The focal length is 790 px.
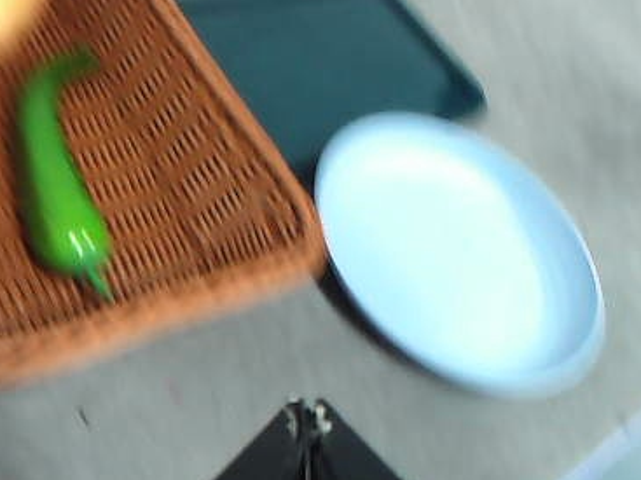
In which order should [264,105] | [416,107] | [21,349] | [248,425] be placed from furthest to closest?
[416,107] → [264,105] → [248,425] → [21,349]

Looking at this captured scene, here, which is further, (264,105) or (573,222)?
(573,222)

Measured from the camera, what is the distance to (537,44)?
2.343ft

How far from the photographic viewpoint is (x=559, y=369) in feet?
1.519

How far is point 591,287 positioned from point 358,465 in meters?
0.449

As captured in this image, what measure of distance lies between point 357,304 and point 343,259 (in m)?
0.036

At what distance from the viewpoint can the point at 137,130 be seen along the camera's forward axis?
0.435 metres

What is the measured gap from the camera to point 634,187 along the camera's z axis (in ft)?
2.112

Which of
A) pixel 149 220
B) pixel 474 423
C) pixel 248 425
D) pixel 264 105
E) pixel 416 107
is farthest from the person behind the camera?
pixel 416 107

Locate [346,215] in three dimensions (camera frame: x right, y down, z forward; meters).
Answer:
(0.016, -0.015, 0.484)

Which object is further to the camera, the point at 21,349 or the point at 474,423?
the point at 474,423

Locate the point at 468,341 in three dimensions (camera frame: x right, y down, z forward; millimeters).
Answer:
(88, 60, 467)

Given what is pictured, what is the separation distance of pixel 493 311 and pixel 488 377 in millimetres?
57

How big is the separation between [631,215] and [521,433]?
251 millimetres

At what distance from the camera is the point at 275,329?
413 millimetres

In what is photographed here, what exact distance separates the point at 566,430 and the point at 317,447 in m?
0.386

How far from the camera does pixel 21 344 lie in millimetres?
280

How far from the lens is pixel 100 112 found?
1.426ft

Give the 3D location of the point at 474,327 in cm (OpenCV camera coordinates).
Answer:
(9.2, 5.2, 47.5)

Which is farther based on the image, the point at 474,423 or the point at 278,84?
the point at 278,84

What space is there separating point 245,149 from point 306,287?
8.7cm

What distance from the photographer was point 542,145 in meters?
0.622

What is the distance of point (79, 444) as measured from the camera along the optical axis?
334 millimetres
